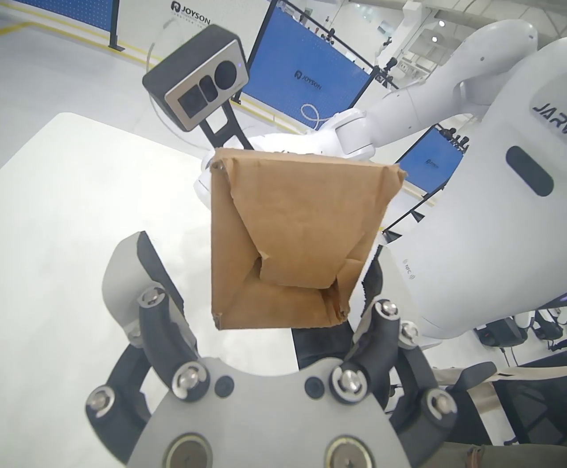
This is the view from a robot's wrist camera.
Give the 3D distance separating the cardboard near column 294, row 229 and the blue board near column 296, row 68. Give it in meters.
roughly 3.185 m

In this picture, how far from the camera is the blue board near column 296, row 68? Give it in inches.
The blue board near column 296, row 68 sits about 98.7 in away.

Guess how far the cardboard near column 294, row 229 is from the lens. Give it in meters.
The camera is 0.094 m from the cardboard near column 294, row 229.

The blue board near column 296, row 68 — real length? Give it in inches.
It comes to about 54.2 in.

